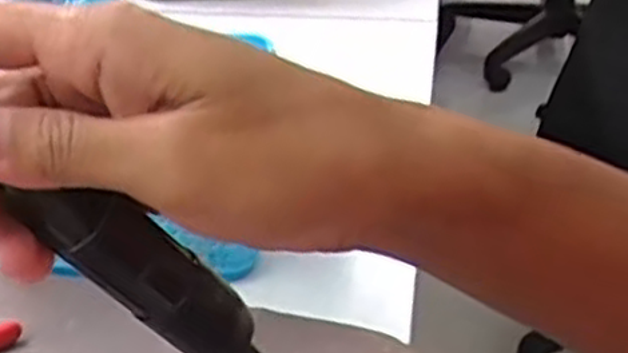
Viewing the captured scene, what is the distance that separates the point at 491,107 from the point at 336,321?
1.86 metres

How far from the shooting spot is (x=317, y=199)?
231 millimetres

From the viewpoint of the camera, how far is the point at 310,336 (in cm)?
36.2

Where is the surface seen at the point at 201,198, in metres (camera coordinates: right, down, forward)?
(-0.029, 0.006, 0.223)

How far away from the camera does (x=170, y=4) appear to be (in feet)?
2.22

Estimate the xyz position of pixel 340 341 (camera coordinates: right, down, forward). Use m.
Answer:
(0.010, 0.066, 0.360)

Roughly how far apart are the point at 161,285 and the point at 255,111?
0.08 m

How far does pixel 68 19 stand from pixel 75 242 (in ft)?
0.22

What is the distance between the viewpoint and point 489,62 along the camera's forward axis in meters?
2.17

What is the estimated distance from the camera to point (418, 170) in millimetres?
241

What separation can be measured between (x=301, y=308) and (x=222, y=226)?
150 mm

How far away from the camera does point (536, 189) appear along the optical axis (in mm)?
260

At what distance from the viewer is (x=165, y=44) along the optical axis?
22.8 cm

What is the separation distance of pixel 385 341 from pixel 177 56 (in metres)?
0.17

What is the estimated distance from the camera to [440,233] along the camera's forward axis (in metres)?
0.26

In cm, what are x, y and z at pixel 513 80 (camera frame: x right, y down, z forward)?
(45.8, -22.1, 212.5)

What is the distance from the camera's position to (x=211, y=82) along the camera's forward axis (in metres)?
0.23

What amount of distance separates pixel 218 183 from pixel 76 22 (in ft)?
0.18
